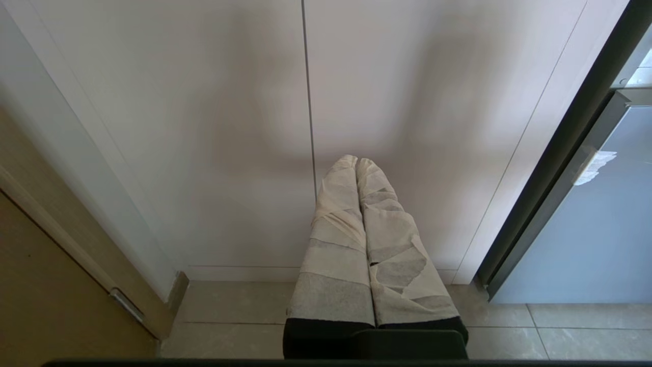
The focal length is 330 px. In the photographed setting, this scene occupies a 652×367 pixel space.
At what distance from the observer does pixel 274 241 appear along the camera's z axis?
37.60 inches

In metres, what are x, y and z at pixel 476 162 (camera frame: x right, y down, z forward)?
(0.338, -0.058, 0.750)

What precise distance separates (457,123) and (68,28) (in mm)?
704

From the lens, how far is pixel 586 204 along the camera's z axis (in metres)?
0.726

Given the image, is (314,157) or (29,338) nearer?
(29,338)

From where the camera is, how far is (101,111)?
2.069 ft

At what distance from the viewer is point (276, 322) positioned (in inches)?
40.06

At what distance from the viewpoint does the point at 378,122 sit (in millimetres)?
668

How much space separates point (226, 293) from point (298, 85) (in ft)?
2.468

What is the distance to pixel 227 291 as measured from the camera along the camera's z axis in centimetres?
107.4

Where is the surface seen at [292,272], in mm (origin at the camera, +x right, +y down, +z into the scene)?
(-112, 275, 1074)

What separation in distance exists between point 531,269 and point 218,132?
90.3cm

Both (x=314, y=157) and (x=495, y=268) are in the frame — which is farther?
(x=495, y=268)

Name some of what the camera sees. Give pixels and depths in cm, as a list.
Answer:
- cabinet doors [229, 127]: 67.2 cm

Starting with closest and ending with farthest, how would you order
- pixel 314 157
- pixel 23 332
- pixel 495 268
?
pixel 23 332 < pixel 314 157 < pixel 495 268

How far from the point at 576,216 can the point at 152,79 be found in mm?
941

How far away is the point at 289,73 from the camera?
593 mm

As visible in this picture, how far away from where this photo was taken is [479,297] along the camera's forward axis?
110.4 cm
